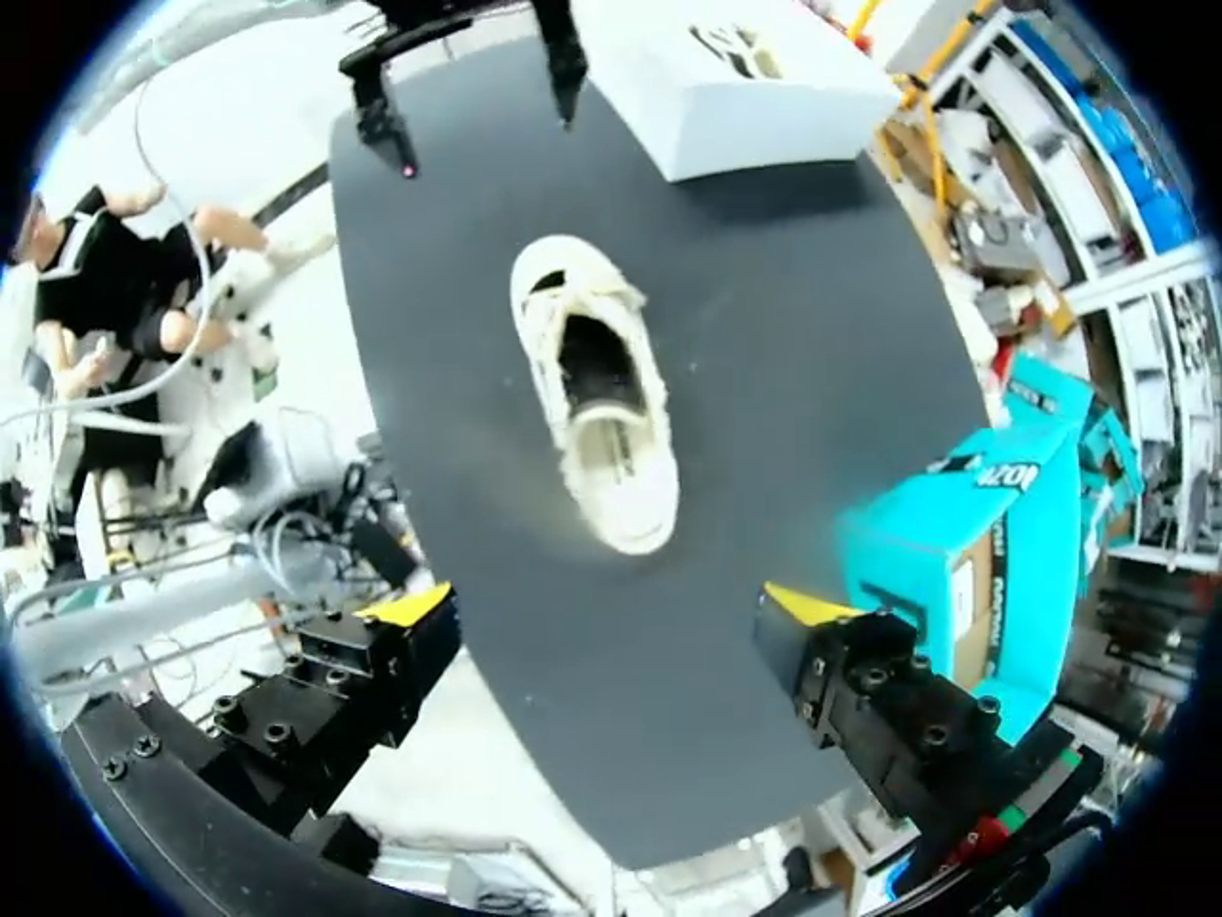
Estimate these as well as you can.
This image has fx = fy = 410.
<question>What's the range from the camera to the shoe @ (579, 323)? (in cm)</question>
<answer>28.1</answer>
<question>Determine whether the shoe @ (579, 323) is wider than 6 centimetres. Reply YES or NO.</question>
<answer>YES</answer>
